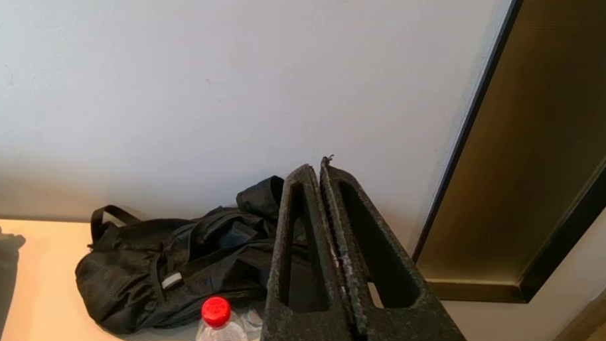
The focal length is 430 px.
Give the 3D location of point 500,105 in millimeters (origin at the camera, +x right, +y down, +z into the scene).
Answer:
(282, -92, 651)

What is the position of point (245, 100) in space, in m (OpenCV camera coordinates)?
(-0.086, -0.101, 0.627)

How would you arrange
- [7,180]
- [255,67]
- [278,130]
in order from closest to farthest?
[255,67]
[278,130]
[7,180]

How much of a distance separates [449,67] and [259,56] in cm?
25.3

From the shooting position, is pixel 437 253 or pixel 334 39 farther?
pixel 437 253

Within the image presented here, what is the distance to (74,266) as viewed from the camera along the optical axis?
0.715 m

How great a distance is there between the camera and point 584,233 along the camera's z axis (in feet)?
2.788

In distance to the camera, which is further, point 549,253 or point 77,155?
point 549,253

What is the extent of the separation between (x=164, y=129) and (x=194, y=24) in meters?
0.182

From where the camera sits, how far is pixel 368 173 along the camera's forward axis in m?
0.729

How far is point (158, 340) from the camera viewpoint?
62.8cm

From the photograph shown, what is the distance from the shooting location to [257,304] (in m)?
0.612

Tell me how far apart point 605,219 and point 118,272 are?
2.892 ft

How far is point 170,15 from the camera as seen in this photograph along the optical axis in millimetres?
540

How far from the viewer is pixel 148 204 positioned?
77.6 cm

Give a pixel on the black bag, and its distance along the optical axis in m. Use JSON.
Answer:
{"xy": [172, 269], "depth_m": 0.644}

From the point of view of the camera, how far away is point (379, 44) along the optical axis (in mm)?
574

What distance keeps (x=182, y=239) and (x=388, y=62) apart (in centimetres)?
41.8
